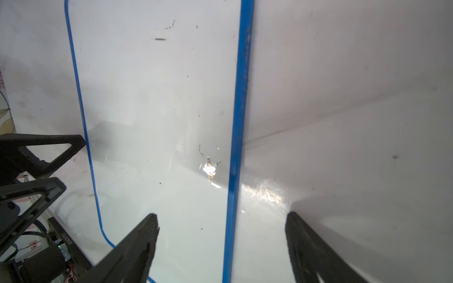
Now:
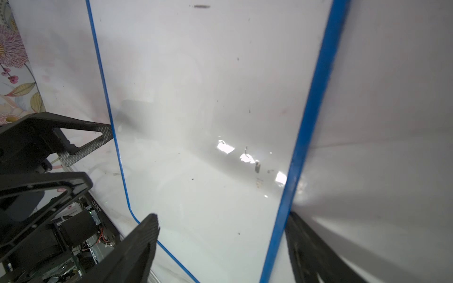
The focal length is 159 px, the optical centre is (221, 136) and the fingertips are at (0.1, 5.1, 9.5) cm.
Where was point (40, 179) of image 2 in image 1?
[13, 188]
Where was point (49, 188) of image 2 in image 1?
[22, 196]
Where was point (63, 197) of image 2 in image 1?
[37, 204]
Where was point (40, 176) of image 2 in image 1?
[12, 186]
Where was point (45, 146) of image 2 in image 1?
[13, 166]
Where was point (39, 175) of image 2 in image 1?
[11, 185]
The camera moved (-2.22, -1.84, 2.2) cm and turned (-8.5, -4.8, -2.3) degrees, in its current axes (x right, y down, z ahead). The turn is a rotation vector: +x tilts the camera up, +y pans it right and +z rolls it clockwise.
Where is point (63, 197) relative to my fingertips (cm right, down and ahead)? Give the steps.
In image 1: (37, 204)
Lens distortion: small
With the camera's turn undone = (37, 204) rotated by (8.5, 4.8, 2.3) degrees = (71, 167)
Disparity in y = 167 - 197 = -30 px
Pixels from centre = 167 - 136 = 31 px
Depth = (focal length · move down - pixels from centre · move ahead) / disparity = (159 · (-1.84) - 31 · 2.2) / (-30) = (-292.56 - 68.2) / (-30) = -360.76 / (-30) = 12.0 cm
Right of the camera ≈ -12.0 cm
Down from the camera ≈ 4.3 cm
From the fingertips = (right, down, depth) - fingertips = (-12.0, 4.3, 12.0) - (0.1, 5.1, 9.5) = (-12.1, -0.8, 2.5) cm
Would the fingertips close on that exact spot? no
